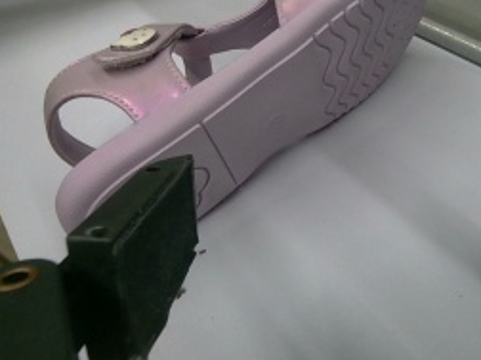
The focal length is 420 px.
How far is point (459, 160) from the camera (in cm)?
17.8
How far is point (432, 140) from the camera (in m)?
0.188
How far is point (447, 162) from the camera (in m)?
0.178
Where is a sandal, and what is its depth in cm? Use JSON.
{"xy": [327, 31], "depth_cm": 14.8}
